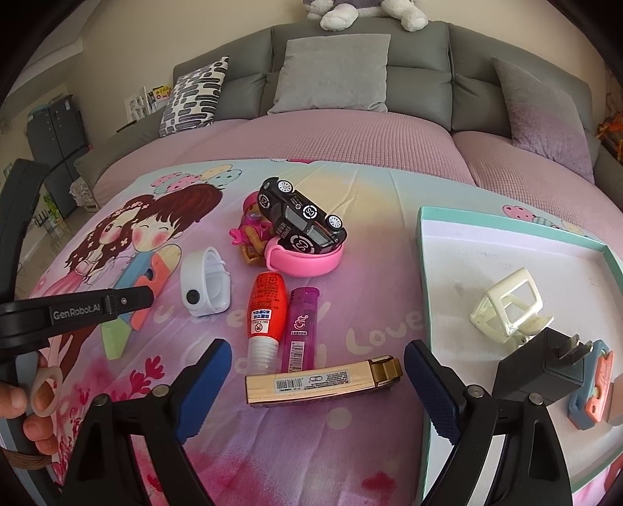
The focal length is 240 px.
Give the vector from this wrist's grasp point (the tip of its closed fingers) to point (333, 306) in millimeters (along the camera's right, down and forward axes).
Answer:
(11, -15, 37)

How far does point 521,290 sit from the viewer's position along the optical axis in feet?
0.473

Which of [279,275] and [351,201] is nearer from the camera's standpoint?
[279,275]

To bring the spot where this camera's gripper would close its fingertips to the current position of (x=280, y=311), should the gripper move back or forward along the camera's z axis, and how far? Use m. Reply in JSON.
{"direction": "forward", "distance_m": 0.025}

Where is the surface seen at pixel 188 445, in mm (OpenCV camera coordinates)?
(-78, 105, 104)

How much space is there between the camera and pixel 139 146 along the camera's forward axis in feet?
3.101

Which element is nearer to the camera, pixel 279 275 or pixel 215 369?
pixel 215 369

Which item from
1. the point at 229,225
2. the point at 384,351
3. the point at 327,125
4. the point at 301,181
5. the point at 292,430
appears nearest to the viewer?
the point at 292,430

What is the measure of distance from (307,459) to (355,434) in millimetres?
29

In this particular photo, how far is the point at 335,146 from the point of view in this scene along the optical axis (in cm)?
39.3

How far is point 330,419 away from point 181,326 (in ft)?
0.424

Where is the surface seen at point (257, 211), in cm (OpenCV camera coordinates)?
(-5.2, -5.7, 20.3)

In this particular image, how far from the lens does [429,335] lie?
113 mm

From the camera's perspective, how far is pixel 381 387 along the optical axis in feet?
0.373

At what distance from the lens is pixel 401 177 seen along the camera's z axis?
28.2 centimetres

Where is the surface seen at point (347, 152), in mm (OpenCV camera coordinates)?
(55, -214, 377)

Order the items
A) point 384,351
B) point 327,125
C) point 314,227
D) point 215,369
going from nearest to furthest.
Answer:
1. point 215,369
2. point 384,351
3. point 314,227
4. point 327,125

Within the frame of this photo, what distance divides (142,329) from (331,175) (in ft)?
0.903

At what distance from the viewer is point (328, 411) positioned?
11.9cm

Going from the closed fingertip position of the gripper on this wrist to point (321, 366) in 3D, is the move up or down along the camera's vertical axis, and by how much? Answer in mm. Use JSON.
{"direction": "down", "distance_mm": 19}

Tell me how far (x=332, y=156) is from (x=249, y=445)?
1.326 feet

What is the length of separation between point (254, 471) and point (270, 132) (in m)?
0.610

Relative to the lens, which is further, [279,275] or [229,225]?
[229,225]

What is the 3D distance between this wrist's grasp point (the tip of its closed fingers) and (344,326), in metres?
0.031

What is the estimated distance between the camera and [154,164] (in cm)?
59.4

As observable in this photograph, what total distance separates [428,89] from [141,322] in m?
0.977

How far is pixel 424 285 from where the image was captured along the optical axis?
0.465 ft
